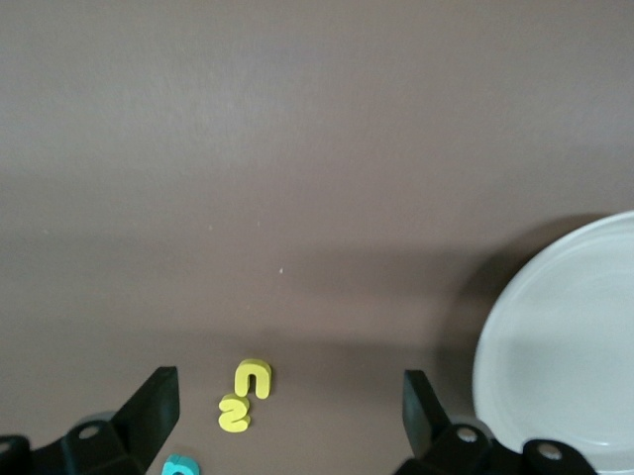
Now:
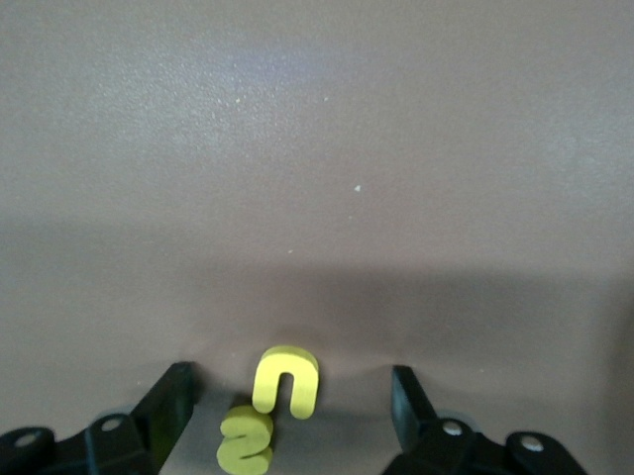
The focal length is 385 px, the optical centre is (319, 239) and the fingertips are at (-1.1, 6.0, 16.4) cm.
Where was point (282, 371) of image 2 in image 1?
[249, 373]
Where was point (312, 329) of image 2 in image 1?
[264, 348]
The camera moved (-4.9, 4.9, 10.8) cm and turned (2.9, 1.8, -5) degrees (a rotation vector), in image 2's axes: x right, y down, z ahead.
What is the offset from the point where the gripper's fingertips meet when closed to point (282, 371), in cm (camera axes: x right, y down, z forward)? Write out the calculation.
Match in image 1: (249, 373)
Lens distortion: small
Corrected for the turn = (249, 373) rotated by (-2.9, -1.8, 5) degrees = (222, 389)
Shift in x = 222 - 282 = -60 px
Pixels from centre = 222 - 319 = -97 px
Depth = (focal length * move right - pixels from centre * move ahead) / shift = (385 * (-4.9) - (-97) * 10.8) / (-60) = (-1886.5 - (-1047.6)) / (-60) = -838.9 / (-60) = 14.0 cm
Right of the camera = (x - centre x) * depth / focal length = (282 - 319) * 14.0 / 385 = -1.3 cm
Down from the camera = (y - centre y) * depth / focal length = (371 - 239) * 14.0 / 385 = 4.8 cm
From the fingertips = (right, down, depth) - fingertips = (-1.3, 4.8, 14.0) - (-1.1, 6.0, 16.4) = (-0.2, -1.2, -2.4) cm
Between the fingers? maybe
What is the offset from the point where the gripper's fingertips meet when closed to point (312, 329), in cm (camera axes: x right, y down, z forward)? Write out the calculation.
Match in image 1: (264, 348)
Lens distortion: small
Corrected for the turn = (264, 348) rotated by (-2.9, -1.8, 5) degrees = (240, 364)
Shift in x = 240 - 312 = -72 px
Pixels from centre = 240 - 319 = -79 px
Depth = (focal length * move right - pixels from centre * move ahead) / shift = (385 * (-4.9) - (-79) * 10.8) / (-72) = (-1886.5 - (-853.2)) / (-72) = -1033.3 / (-72) = 14.4 cm
Right of the camera = (x - centre x) * depth / focal length = (312 - 319) * 14.4 / 385 = -0.3 cm
Down from the camera = (y - centre y) * depth / focal length = (329 - 239) * 14.4 / 385 = 3.4 cm
From the fingertips = (right, down, depth) - fingertips = (-0.3, 3.4, 14.4) - (-1.1, 6.0, 16.4) = (0.8, -2.6, -2.0) cm
Between the fingers? no
